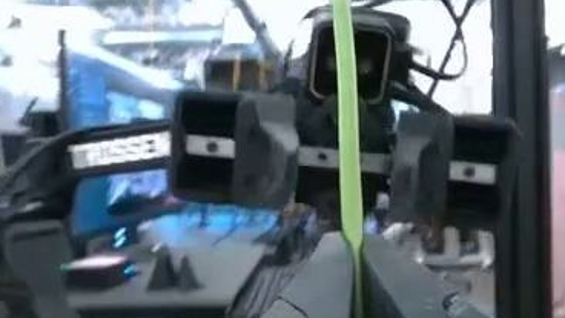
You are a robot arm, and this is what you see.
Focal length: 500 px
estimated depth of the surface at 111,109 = 116.6 cm
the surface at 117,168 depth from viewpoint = 42.2 cm
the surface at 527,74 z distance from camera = 36.4 cm
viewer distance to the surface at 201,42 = 433.1 cm
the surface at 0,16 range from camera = 447.9 cm
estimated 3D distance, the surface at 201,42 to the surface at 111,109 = 329.9 cm
